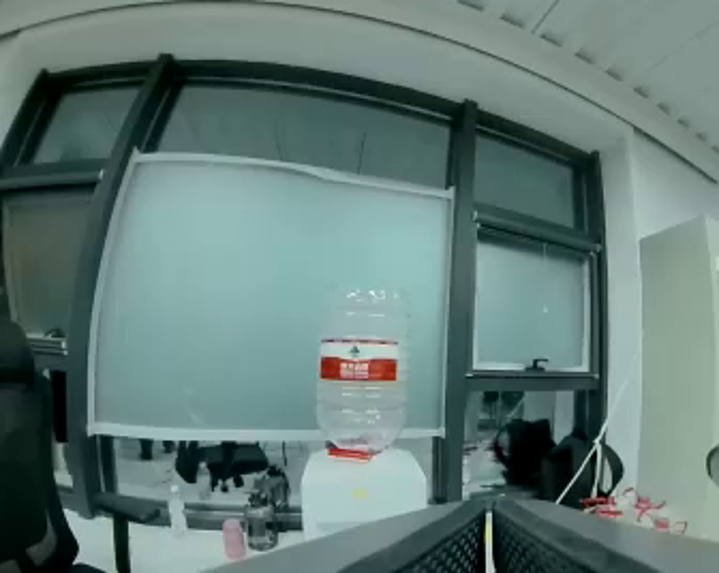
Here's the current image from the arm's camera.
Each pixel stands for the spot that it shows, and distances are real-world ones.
Q: Compute the norm of the vector from the point at x=332, y=522 to the point at x=645, y=182. Reply in plain English.
A: A string stretched from the point at x=332, y=522 to the point at x=645, y=182 would measure 220 cm.
Q: Distance between the point at x=491, y=127 and the point at x=664, y=302 please
Reply in plain English.
A: The distance of the point at x=491, y=127 from the point at x=664, y=302 is about 135 cm.
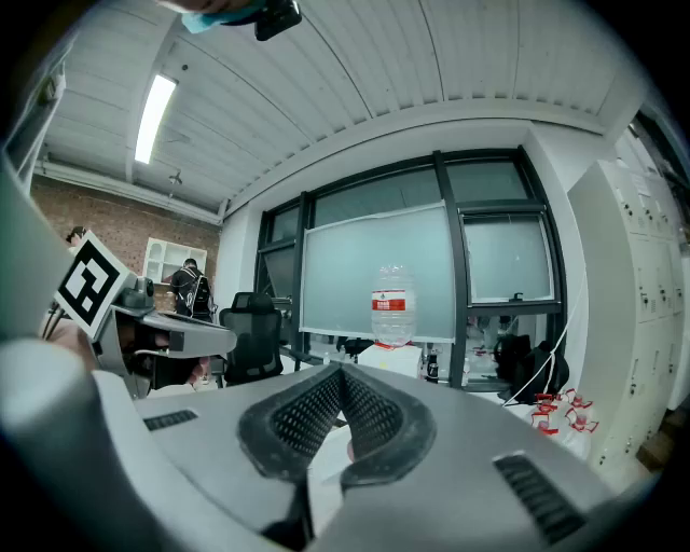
Q: Compute the norm of the vector from the point at x=214, y=206 to the point at x=270, y=249. Reply in plain English.
A: A string stretched from the point at x=214, y=206 to the point at x=270, y=249 would measure 171 cm.
Q: Distance between the point at x=398, y=219 and the point at x=267, y=287 please
Reply in plain English.
A: The distance of the point at x=398, y=219 from the point at x=267, y=287 is about 190 cm.
